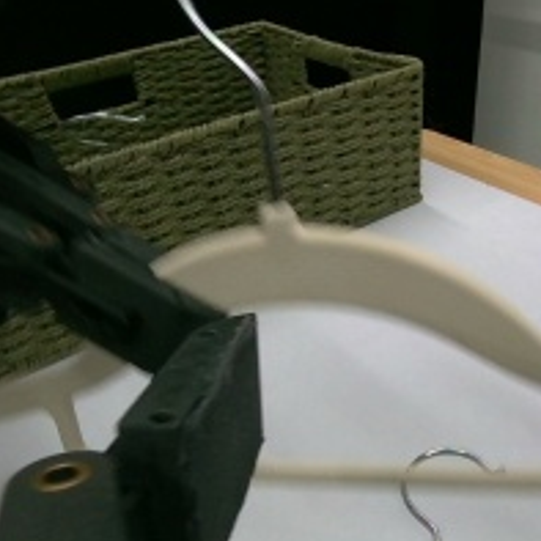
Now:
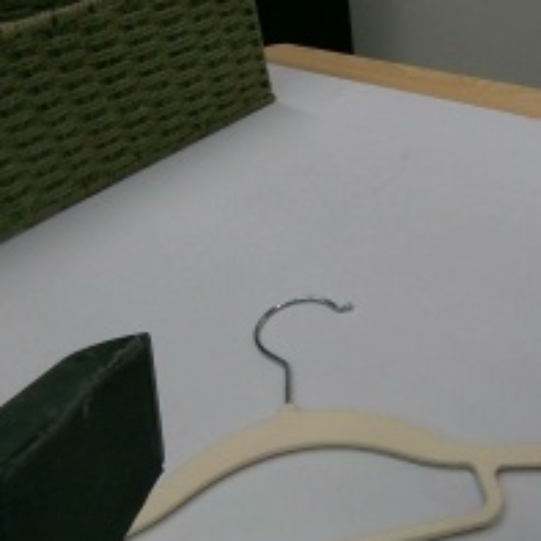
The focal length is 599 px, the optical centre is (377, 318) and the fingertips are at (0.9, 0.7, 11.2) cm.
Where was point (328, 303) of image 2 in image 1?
[477, 462]
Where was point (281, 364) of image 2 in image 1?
[429, 531]
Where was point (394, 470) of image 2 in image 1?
out of view
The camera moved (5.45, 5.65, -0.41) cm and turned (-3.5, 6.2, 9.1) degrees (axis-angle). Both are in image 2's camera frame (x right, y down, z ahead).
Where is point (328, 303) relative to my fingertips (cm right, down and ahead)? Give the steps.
Match in image 1: (477, 462)
Lens distortion: small
Corrected for the turn = (477, 462) rotated by (3.5, -6.2, -9.1) degrees = (429, 410)
Shift in y = 410 - 303 = 107 px
Pixels from centre = 410 - 318 = 92 px
Depth = (focal length · move down - pixels from centre · move ahead) / shift = (599 · 5.65 - 92 · (-0.41)) / 107 = (3384.35 - (-37.72)) / 107 = 3422.07 / 107 = 32.0 cm
Right of the camera = (x - centre x) · depth / focal length = (328 - 377) · 32.0 / 599 = -2.6 cm
Down from the camera = (y - centre y) · depth / focal length = (303 - 318) · 32.0 / 599 = -0.8 cm
Offset = (right, down, depth) - fingertips = (-2.6, -0.8, 32.0) - (0.9, 0.7, 11.2) = (-3.5, -1.5, 20.8) cm
Between the fingers? no
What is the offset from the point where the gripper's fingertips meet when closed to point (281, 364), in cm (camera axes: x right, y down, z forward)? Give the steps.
Match in image 1: (429, 531)
Lens distortion: small
Corrected for the turn = (429, 531) rotated by (3.5, -6.2, -9.1) degrees = (393, 484)
Shift in y = 484 - 364 = 120 px
Pixels from centre = 484 - 318 = 166 px
Depth = (focal length · move down - pixels from centre · move ahead) / shift = (599 · 5.65 - 166 · (-0.41)) / 120 = (3384.35 - (-68.06)) / 120 = 3452.41 / 120 = 28.8 cm
Right of the camera = (x - centre x) · depth / focal length = (281 - 377) · 28.8 / 599 = -4.6 cm
Down from the camera = (y - centre y) · depth / focal length = (364 - 318) · 28.8 / 599 = 2.2 cm
Offset = (right, down, depth) - fingertips = (-4.6, 2.2, 28.8) - (0.9, 0.7, 11.2) = (-5.5, 1.5, 17.6) cm
Between the fingers? no
